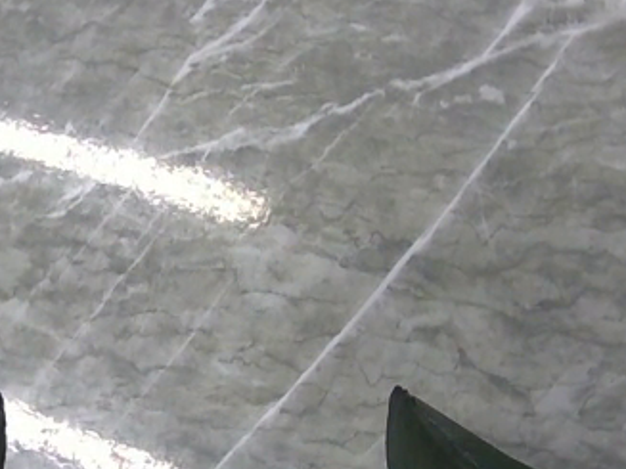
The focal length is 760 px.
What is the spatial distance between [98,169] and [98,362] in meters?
0.073

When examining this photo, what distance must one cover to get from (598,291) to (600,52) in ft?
0.262

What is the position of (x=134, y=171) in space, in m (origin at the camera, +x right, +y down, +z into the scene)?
(-0.067, -0.023, 0.280)

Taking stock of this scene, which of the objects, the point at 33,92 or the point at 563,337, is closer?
the point at 563,337

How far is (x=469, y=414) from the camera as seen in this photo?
263 millimetres

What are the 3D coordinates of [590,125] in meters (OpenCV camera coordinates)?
(0.092, -0.036, 0.270)

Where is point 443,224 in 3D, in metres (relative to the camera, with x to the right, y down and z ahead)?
(0.044, -0.003, 0.270)

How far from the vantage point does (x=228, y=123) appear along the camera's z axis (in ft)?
0.915

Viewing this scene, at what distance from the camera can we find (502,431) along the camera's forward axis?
26.2cm

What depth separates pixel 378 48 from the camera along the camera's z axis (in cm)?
27.8

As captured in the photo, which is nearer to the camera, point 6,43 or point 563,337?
point 563,337

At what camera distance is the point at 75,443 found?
0.271m

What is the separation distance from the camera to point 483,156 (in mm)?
271

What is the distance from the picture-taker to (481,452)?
11.1cm

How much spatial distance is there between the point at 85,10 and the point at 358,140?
115 millimetres

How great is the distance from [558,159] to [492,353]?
0.225ft

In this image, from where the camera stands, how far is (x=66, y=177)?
0.281m

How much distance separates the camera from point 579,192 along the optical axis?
0.268 metres

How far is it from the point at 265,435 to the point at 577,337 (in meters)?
0.112

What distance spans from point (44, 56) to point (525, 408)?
0.715 ft
